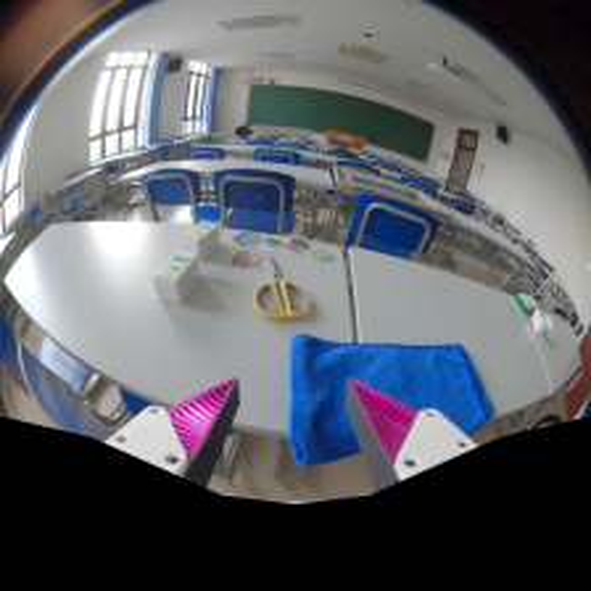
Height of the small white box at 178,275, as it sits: 4.3cm.
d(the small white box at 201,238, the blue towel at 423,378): 41.4cm.
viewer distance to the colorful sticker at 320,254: 46.7cm.
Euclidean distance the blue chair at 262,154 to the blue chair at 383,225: 134.6cm.
